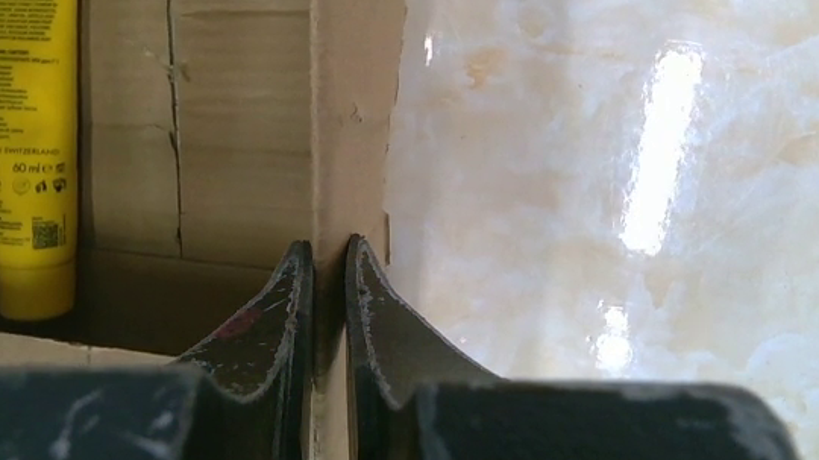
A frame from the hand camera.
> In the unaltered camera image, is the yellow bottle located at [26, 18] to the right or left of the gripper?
Left.
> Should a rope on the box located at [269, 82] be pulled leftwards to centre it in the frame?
No.
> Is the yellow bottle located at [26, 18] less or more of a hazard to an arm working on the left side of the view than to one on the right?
More.
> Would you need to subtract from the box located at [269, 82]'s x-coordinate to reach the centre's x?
No.
